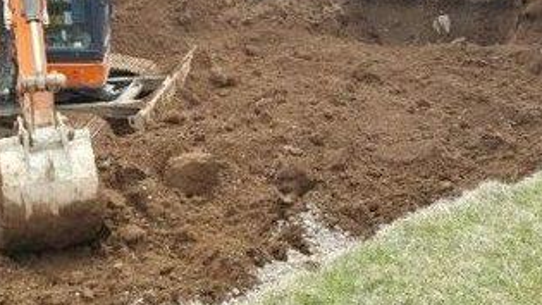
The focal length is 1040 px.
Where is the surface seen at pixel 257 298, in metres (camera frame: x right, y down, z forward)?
(-0.10, 1.05, 7.59)

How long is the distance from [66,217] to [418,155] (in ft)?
13.6

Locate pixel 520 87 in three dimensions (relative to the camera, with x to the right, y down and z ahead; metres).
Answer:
(3.05, -0.81, 13.10)

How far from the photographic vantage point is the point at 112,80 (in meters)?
13.3

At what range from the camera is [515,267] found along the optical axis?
8115 mm

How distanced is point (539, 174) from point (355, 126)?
2.27 m

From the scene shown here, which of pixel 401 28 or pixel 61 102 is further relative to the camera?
pixel 401 28

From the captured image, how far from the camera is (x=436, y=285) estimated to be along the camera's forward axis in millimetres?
7812

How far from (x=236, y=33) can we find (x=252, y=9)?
1105mm

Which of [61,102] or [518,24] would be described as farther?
[518,24]

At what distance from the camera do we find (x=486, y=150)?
11041 mm

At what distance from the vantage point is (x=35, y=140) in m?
7.92

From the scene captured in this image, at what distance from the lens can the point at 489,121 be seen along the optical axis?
472 inches

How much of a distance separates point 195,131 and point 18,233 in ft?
11.1

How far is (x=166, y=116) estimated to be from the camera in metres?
11.8

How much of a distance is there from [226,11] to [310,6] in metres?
1.44

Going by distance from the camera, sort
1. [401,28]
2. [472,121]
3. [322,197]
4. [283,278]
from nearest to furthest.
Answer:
1. [283,278]
2. [322,197]
3. [472,121]
4. [401,28]

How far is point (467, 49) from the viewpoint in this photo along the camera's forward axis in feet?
48.3

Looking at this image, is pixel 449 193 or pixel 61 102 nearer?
pixel 449 193

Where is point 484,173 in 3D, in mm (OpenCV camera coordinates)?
(2073, 196, 10420)

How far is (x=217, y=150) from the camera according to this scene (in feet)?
34.2

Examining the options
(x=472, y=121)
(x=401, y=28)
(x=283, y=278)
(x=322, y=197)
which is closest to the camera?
(x=283, y=278)

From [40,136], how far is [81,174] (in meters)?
0.45
